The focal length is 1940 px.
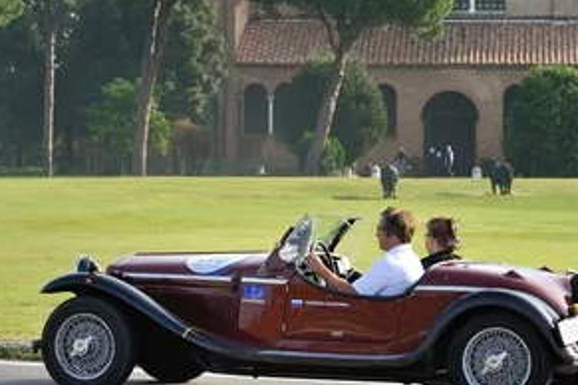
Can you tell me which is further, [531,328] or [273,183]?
[273,183]

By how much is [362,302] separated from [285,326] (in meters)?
0.55

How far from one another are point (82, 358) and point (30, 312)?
691 centimetres

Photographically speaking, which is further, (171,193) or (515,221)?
(171,193)

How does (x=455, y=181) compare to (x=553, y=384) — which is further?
(x=455, y=181)

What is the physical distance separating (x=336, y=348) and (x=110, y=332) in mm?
1559

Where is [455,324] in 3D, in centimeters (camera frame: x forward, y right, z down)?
(1205, 104, 82)

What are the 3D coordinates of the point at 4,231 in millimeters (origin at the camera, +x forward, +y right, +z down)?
(39805, -5787, 788)

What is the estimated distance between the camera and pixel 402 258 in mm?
12453

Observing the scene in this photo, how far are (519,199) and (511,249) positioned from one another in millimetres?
26755

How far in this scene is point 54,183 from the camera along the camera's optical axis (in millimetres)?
68686

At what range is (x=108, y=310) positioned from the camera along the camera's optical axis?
42.2 ft

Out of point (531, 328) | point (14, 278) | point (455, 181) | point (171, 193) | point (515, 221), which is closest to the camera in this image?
point (531, 328)

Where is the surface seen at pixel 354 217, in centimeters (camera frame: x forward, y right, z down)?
(1336, 45, 17)

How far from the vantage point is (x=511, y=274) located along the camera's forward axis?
39.9ft

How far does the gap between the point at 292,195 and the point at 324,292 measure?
48447mm

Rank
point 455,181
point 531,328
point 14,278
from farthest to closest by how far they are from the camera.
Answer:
point 455,181 → point 14,278 → point 531,328

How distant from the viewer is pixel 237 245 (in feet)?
114

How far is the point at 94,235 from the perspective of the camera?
3914 cm

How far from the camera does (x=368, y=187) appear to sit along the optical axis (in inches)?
2651

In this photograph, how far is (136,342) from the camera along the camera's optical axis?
42.2 feet

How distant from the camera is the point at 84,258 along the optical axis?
1320cm

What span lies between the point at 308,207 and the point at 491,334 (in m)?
42.0
